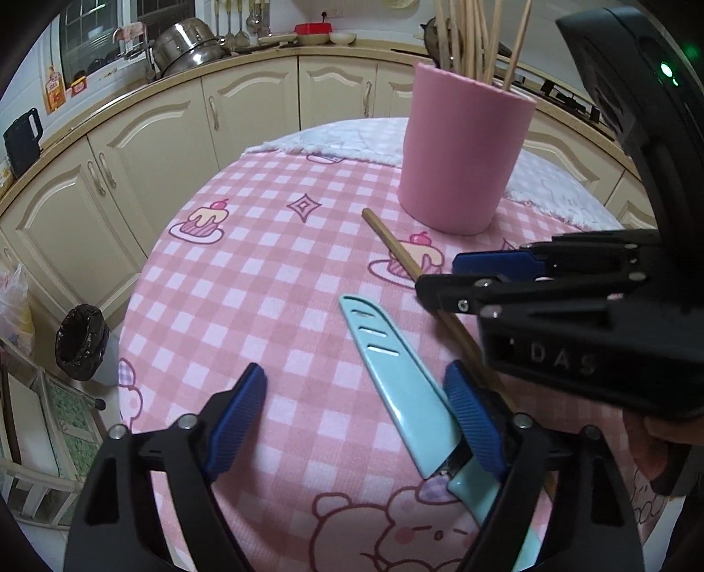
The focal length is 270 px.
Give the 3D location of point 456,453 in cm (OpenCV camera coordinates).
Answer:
(4.6, 7.1, 10.0)

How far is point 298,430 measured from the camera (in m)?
0.105

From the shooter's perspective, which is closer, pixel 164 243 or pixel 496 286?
pixel 496 286

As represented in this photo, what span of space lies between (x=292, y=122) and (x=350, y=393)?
125.2 centimetres

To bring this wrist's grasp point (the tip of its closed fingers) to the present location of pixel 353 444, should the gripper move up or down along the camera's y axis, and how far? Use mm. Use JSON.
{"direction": "down", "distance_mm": 29}

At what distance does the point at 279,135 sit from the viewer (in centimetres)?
102.0

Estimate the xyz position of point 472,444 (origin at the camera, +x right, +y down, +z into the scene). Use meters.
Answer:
(0.042, 0.053, 0.078)

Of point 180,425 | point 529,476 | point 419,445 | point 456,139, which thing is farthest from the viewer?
point 456,139

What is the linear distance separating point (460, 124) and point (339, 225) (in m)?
0.103

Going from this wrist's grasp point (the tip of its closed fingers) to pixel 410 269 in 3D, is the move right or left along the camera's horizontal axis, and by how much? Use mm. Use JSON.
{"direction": "right", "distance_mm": 33}

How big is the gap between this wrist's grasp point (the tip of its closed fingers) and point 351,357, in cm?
0.6

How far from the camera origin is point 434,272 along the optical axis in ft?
0.531

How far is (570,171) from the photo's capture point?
502mm

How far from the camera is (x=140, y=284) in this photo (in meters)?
0.143

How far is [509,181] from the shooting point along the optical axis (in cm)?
24.5

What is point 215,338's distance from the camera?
12.7 centimetres

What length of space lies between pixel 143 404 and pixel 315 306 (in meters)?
0.111

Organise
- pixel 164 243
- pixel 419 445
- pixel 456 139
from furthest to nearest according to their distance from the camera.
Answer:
pixel 164 243
pixel 456 139
pixel 419 445

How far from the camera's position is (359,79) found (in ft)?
2.408

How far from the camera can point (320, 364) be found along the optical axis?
124 millimetres

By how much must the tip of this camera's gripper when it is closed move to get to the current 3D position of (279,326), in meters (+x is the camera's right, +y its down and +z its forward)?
(-0.038, -0.018, 0.004)

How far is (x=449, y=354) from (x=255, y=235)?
14.2 centimetres

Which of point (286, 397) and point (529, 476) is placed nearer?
point (529, 476)

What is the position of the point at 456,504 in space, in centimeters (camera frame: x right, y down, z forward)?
(4.4, 9.2, 8.6)

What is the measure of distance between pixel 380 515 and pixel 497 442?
0.061 m

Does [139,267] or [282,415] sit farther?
[139,267]

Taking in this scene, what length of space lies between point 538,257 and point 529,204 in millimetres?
156
